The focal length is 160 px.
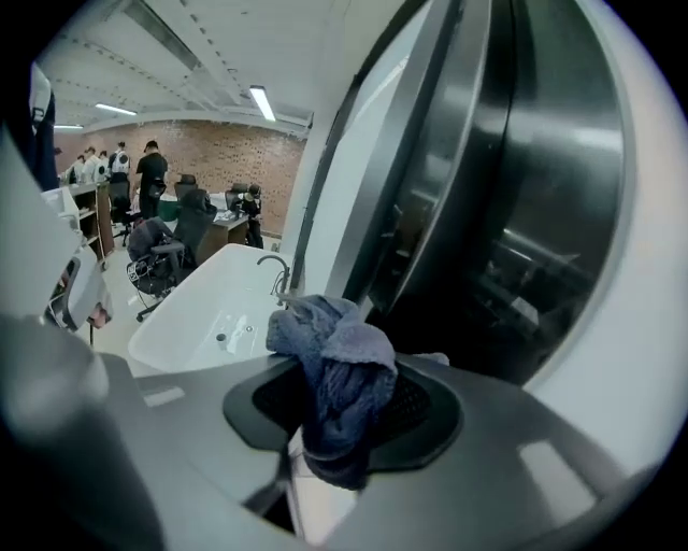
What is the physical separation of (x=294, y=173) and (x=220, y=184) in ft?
5.668

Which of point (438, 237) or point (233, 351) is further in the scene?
point (233, 351)

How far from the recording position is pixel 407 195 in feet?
0.337

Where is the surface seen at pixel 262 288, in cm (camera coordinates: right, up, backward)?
(-85.0, -18.9, -157.6)

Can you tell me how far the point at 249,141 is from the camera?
257.5 centimetres

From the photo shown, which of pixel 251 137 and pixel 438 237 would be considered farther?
pixel 251 137

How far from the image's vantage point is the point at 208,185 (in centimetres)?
280.5

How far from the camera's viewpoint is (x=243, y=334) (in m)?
1.110

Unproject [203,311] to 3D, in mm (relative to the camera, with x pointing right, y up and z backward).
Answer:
(-1102, -319, -1012)

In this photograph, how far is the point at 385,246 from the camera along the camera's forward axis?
0.394 feet

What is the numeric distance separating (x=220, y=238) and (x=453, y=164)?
1977 mm

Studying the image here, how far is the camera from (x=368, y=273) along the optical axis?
0.136 meters

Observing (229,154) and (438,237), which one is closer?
(438,237)

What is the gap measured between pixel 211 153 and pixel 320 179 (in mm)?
3363

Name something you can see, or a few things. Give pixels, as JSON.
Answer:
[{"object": "crumpled blue-grey cloth", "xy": [342, 377]}]

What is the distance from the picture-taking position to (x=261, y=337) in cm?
113.8

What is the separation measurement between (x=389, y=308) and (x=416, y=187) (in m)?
0.083

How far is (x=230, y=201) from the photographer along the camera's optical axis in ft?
6.993
